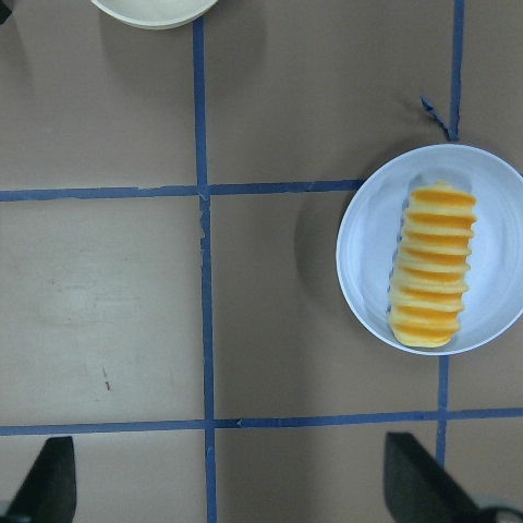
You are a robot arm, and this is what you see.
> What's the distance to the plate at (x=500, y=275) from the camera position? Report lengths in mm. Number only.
500
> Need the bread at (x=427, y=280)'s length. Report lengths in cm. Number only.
15.2
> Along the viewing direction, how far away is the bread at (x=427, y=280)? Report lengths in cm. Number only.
45.8
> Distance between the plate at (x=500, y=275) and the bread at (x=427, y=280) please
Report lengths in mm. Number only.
102
